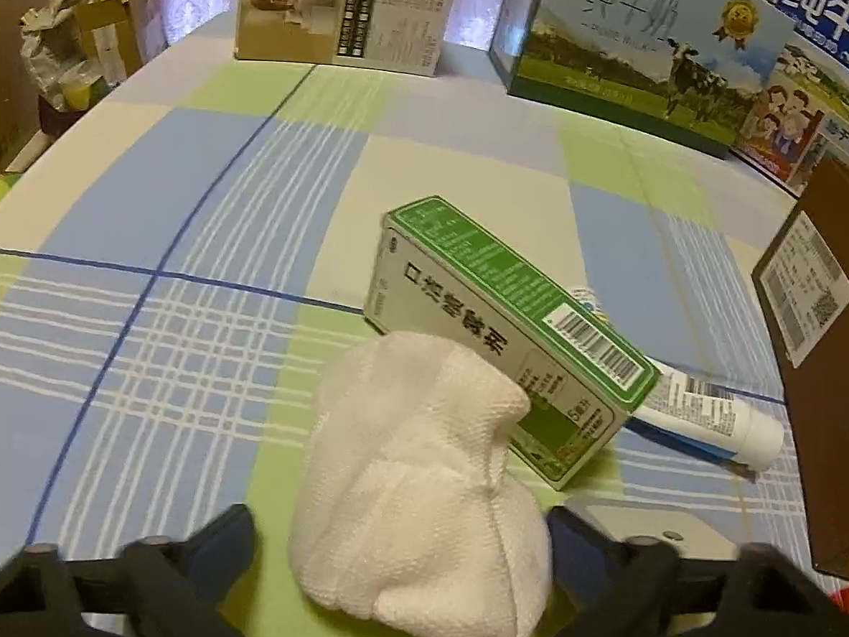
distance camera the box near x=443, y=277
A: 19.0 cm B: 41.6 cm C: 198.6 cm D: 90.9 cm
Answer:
A
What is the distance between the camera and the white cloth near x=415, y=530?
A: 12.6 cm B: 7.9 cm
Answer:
A
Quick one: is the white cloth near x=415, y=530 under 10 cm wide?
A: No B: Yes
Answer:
B
